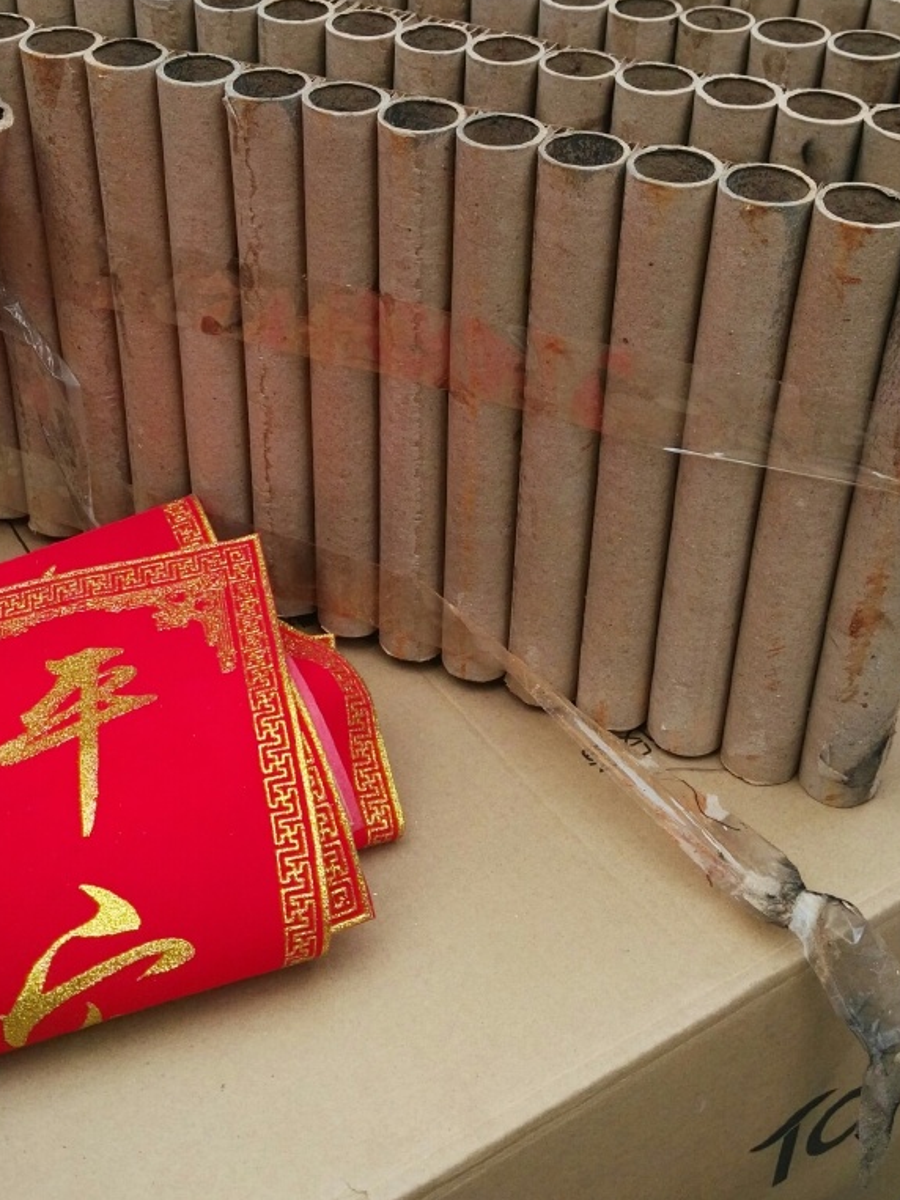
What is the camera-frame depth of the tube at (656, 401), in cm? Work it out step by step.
Opposite edges: (675, 145), (601, 723)
Actual size across the line of sight ≈ 24.1 cm
Size in pixels = √((675 - 601)² + (723 - 145)²) = 583 px
Focal length ≈ 1530 px
Depth = focal length · actual size / size in pixels = 1530 · 24.1 / 583 = 63.2 cm
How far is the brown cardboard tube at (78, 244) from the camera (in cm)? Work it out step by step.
Opposite edges: (56, 26), (96, 521)
Actual size across the line of sight ≈ 26.0 cm
Size in pixels = √((96 - 56)² + (521 - 26)²) = 497 px
Depth = focal length · actual size / size in pixels = 1530 · 26.0 / 497 = 80.0 cm
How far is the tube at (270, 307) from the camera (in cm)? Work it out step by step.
Opposite edges: (273, 67), (280, 610)
Actual size across the line of sight ≈ 26.6 cm
Size in pixels = √((280 - 273)² + (610 - 67)²) = 543 px
Depth = focal length · actual size / size in pixels = 1530 · 26.6 / 543 = 75.0 cm
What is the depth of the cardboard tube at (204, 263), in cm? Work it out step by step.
Opposite edges: (204, 54), (216, 527)
Actual size across the line of sight ≈ 23.6 cm
Size in pixels = √((216 - 204)² + (527 - 54)²) = 473 px
Depth = focal length · actual size / size in pixels = 1530 · 23.6 / 473 = 76.3 cm
